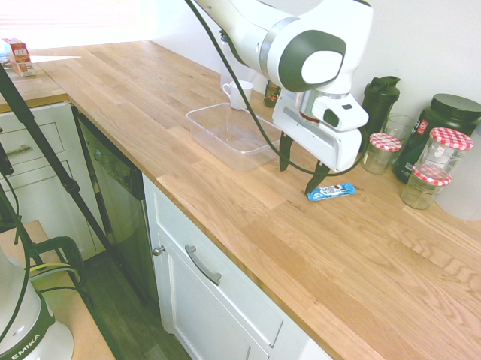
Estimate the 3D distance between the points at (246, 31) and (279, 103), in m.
0.18
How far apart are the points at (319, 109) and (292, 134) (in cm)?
10.6
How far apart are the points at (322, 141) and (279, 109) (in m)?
0.13
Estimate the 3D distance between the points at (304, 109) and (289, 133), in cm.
9.2
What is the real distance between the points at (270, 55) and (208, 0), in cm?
10.7
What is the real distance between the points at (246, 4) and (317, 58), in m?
0.14
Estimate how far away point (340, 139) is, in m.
0.47
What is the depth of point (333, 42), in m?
0.39
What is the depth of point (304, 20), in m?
0.39
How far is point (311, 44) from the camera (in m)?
0.37
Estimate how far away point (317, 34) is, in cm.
37.6
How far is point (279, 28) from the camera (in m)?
0.39
